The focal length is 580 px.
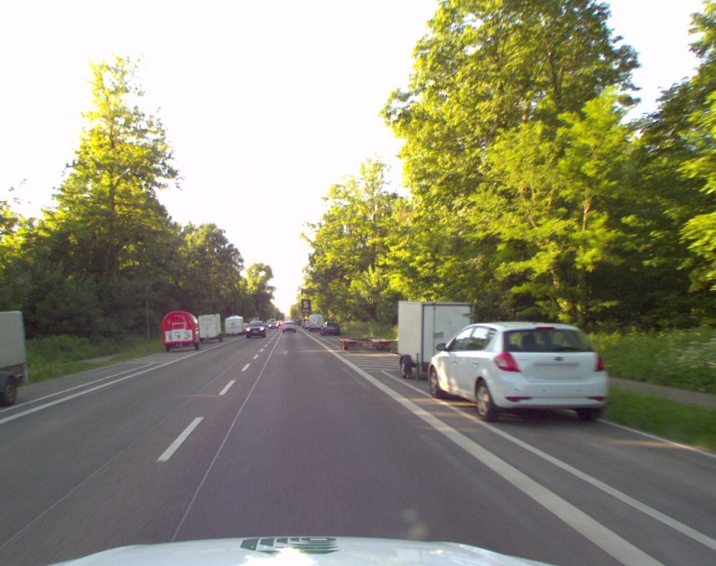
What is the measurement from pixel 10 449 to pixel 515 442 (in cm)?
642

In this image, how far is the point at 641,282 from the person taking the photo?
1237 inches

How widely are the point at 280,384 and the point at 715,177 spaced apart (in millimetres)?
14860

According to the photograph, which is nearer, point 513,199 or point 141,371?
point 141,371

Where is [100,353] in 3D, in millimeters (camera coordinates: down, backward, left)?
(4283, -34137, 16081)

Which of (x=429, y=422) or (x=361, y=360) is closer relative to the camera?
(x=429, y=422)

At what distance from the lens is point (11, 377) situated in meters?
11.6

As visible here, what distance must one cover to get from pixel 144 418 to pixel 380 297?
168 feet

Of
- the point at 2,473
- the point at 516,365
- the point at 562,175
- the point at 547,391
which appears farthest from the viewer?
the point at 562,175

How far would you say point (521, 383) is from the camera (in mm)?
8596

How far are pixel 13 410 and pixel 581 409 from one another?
1031 centimetres

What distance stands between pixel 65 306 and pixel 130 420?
93.5ft

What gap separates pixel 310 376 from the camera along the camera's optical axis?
16066mm

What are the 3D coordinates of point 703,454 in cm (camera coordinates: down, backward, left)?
(191, -700, -377)

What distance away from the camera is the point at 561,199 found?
28.0 metres

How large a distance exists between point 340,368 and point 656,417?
10.5 m

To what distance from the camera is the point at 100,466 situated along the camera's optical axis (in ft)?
19.5

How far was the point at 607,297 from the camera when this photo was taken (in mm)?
30983

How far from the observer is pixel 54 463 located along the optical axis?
20.2ft

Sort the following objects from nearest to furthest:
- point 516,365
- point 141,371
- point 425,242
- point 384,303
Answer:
point 516,365 < point 141,371 < point 425,242 < point 384,303

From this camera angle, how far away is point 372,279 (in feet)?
215

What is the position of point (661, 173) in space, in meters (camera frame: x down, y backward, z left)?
(-4.79, -28.89, -13.38)

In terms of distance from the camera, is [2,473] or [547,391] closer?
[2,473]
